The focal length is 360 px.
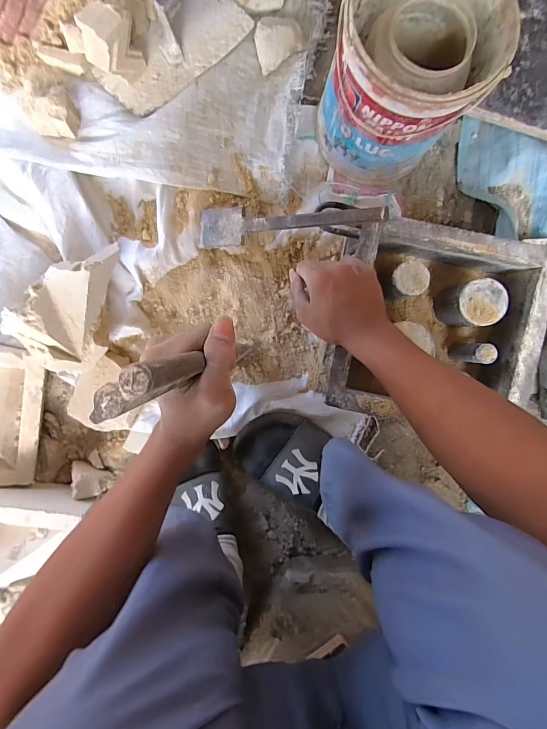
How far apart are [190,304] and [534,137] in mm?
552

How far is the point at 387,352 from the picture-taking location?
369 mm

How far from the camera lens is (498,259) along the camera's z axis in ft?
1.460

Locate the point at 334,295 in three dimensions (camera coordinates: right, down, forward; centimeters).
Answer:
(6.8, -7.9, 40.5)

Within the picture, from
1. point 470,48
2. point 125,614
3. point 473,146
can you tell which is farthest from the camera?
point 473,146

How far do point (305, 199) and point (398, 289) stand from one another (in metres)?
0.217

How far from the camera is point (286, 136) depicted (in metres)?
0.527

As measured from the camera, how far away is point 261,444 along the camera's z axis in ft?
1.826

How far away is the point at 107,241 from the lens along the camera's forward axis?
53.2 centimetres

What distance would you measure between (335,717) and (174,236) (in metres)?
0.594

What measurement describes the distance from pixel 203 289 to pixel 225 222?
108 mm

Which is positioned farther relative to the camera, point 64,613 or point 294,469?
point 294,469

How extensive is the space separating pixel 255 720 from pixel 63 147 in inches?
27.05

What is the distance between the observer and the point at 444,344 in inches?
20.93

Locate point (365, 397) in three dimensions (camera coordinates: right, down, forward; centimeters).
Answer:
(11.5, 4.0, 46.2)

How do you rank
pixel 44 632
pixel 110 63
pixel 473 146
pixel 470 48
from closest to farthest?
pixel 44 632, pixel 470 48, pixel 110 63, pixel 473 146

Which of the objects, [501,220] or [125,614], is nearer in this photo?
[125,614]

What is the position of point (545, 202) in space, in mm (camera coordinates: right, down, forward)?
(396, -238, 530)

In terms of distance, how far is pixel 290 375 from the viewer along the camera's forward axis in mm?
577

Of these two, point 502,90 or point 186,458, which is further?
point 502,90

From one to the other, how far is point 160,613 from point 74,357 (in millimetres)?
349

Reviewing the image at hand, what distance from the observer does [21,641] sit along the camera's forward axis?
10.35 inches

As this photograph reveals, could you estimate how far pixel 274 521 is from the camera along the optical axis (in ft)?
1.953
